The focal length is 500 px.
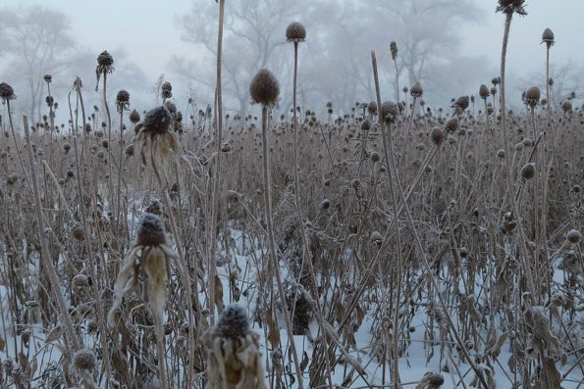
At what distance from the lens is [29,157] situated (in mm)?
930

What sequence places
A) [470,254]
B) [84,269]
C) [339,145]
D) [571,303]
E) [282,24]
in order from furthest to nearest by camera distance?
[282,24] → [339,145] → [470,254] → [571,303] → [84,269]

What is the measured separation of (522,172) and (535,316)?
1.02 metres

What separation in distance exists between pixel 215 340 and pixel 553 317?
2.13 m

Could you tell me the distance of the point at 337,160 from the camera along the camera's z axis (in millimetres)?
4536

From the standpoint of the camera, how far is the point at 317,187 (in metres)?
3.51

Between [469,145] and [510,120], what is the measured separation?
3.53 ft

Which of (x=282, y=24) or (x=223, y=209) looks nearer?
(x=223, y=209)

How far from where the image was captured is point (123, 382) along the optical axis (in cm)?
176

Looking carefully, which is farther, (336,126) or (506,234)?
(336,126)

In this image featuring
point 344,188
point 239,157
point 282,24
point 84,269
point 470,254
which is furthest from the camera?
point 282,24

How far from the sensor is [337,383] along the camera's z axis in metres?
2.10

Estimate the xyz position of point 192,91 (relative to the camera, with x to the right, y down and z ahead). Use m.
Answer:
(-0.57, -0.59, 2.88)

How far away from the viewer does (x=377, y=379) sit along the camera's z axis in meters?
2.20

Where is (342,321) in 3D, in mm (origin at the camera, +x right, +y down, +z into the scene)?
(162, 406, 1630)

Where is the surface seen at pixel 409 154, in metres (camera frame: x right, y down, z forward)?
(1.08, -0.37, 4.56)

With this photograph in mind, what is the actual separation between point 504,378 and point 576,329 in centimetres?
42

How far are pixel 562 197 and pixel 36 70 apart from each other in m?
36.5

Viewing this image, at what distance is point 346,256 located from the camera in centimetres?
264

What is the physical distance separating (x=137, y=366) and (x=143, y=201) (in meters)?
0.68

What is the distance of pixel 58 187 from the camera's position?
1278 millimetres

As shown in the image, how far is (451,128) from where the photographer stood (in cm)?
219

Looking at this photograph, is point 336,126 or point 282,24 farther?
point 282,24
